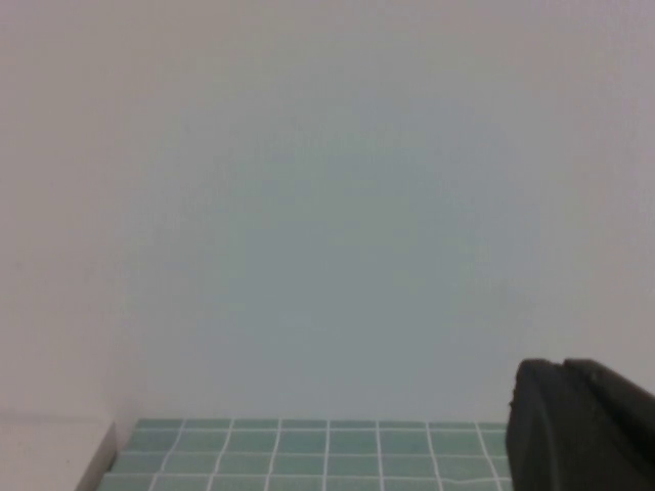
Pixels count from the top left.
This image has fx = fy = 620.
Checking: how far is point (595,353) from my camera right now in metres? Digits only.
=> 0.60
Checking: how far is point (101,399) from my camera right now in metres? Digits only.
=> 0.63
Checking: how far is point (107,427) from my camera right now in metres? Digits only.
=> 0.62
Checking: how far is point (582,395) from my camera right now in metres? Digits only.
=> 0.10
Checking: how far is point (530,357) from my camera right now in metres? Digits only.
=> 0.60
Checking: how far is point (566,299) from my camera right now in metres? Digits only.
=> 0.58
